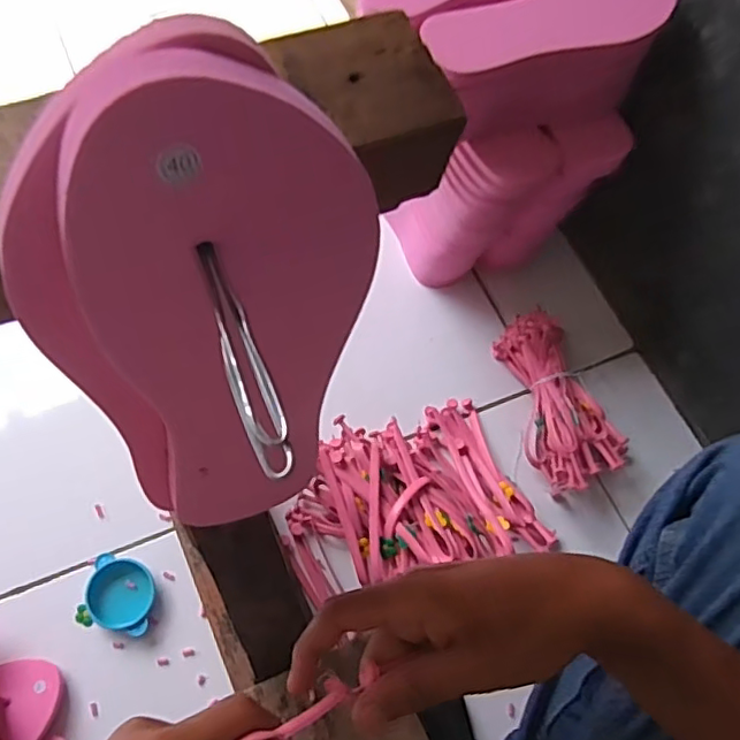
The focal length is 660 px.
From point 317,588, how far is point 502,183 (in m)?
0.455

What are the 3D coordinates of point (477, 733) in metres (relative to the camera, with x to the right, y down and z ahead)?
(0.105, 0.362, 0.650)

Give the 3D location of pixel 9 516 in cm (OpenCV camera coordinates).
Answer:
(-43.7, 17.8, 75.2)

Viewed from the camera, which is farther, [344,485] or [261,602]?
[344,485]

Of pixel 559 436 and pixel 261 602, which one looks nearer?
pixel 261 602

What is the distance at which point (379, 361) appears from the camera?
0.823m

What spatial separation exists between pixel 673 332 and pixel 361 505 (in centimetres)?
41.4

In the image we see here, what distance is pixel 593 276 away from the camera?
888 mm

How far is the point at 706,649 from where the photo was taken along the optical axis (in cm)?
31.8

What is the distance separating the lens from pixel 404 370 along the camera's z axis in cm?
82.5

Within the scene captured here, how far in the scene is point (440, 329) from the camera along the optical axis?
0.838m

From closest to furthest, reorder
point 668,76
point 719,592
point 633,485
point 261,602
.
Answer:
1. point 719,592
2. point 261,602
3. point 668,76
4. point 633,485

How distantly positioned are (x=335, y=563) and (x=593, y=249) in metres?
0.502

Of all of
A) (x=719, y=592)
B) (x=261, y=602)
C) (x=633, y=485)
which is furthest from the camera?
(x=633, y=485)

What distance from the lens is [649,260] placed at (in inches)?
31.48

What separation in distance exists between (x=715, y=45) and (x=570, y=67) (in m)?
0.124

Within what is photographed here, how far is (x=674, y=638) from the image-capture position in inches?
12.40

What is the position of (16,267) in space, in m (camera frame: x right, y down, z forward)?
(-0.100, -0.029, 0.180)

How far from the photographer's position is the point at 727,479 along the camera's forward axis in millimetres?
421

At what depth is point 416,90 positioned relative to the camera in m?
0.232

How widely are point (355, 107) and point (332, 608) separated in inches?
8.62

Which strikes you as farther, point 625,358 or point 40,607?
point 625,358

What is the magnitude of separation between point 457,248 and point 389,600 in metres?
0.560
